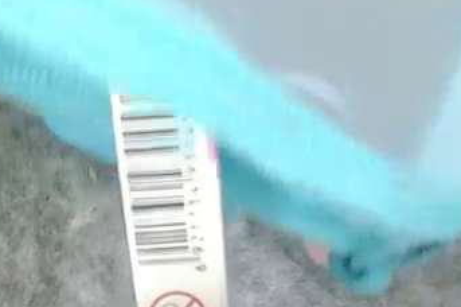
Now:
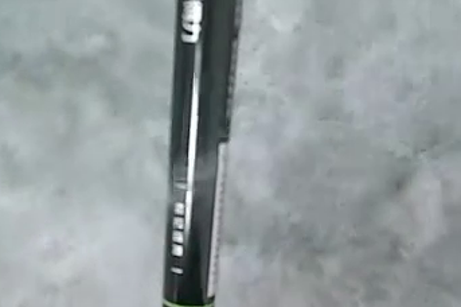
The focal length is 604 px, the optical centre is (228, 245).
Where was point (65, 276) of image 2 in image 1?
out of view
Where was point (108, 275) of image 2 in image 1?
out of view
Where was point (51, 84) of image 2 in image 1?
[329, 286]
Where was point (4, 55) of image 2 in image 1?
[305, 254]
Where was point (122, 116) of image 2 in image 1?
out of view
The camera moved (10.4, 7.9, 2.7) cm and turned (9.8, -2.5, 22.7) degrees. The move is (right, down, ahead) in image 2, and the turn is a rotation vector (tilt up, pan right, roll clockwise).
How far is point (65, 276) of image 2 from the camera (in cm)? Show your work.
In image 1: out of view, so can't triangulate
Depth by eye ≈ 18.8 cm
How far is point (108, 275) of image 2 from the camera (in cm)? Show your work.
In image 1: out of view, so can't triangulate
Depth by eye ≈ 18.8 cm
